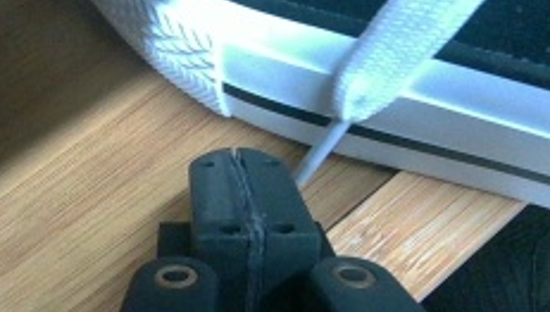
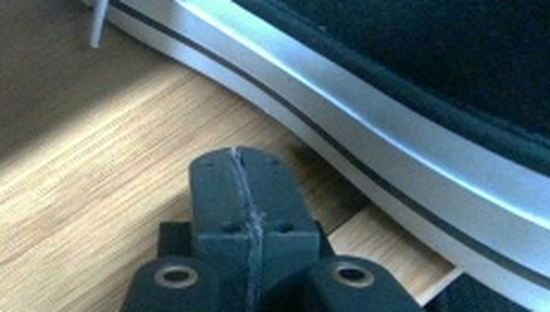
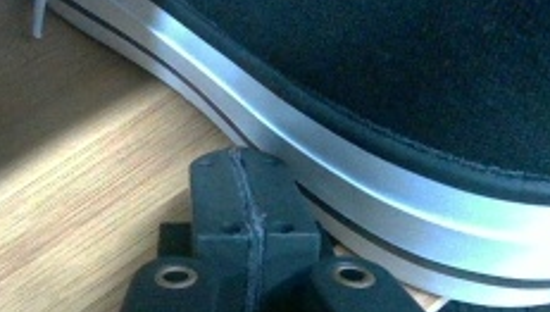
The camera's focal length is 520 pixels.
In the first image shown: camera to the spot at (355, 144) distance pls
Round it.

I'd say 0.12 metres.

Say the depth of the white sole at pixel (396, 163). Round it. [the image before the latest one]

That's 0.11 metres.

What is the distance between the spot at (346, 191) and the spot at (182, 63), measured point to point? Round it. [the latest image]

Straight line: 0.06 metres.

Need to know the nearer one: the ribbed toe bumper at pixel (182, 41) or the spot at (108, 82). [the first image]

Looks like the ribbed toe bumper at pixel (182, 41).

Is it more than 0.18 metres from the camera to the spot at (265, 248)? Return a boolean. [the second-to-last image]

false

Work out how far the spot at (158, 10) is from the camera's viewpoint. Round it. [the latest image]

The camera is 0.12 metres from the spot at (158, 10).

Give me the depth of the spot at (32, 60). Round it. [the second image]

I'd say 0.15 metres.

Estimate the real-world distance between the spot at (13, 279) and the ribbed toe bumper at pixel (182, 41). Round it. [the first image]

My estimate is 0.07 metres.

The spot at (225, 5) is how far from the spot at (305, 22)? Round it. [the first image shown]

Best guess: 0.02 metres.

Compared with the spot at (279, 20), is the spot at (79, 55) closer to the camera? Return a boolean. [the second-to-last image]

false

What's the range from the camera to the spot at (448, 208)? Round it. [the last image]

I'd estimate 0.10 metres.

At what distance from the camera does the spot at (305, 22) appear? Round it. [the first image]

About 0.11 metres.

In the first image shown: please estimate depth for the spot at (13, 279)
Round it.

Estimated at 0.11 metres.

